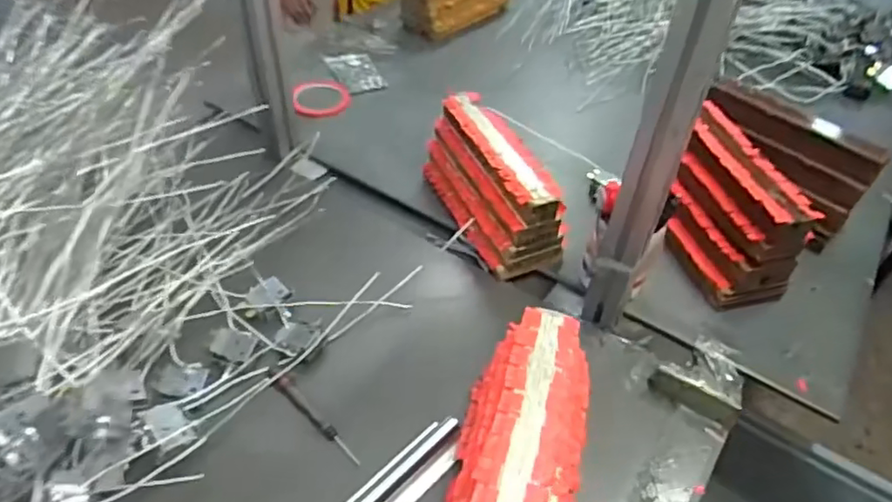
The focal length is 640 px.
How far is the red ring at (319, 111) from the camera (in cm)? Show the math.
Edge pixels: (291, 101), (350, 96)
Physical size ~ 9.8 cm
Apparent size = sqrt((350 - 291)**2 + (101 - 96)**2) = 59 px
Depth = focal length * physical size / apparent size = 640 * 9.8 / 59 = 106.3 cm
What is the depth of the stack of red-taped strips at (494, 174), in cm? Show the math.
Edge pixels: (443, 99), (558, 262)
Physical size ~ 26.1 cm
Apparent size = sqrt((558 - 443)**2 + (262 - 99)**2) = 199 px
Depth = focal length * physical size / apparent size = 640 * 26.1 / 199 = 83.9 cm
